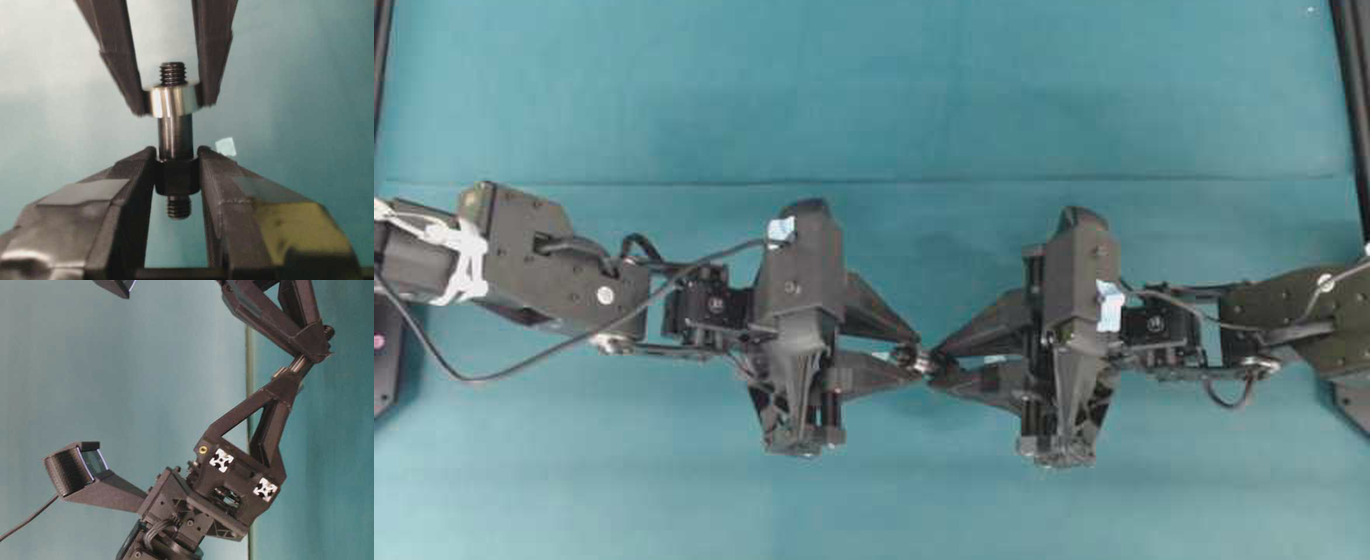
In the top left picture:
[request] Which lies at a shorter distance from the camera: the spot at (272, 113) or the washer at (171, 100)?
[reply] The washer at (171, 100)
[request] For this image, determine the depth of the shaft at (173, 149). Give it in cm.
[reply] 15.2cm
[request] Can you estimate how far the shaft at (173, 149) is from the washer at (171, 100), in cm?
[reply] 2.0cm
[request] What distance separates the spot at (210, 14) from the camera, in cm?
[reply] 11.7cm
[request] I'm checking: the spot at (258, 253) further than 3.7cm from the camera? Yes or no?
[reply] Yes
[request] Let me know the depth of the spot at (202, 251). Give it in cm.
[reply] 21.6cm
